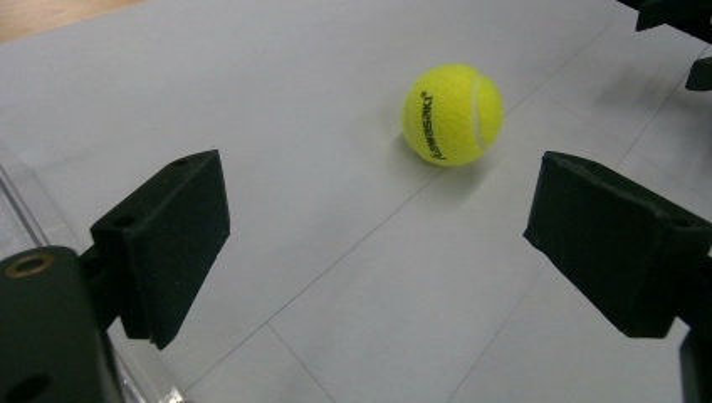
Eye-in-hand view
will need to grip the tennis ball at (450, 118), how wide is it 62 millimetres.
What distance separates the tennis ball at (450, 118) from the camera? 219 millimetres.
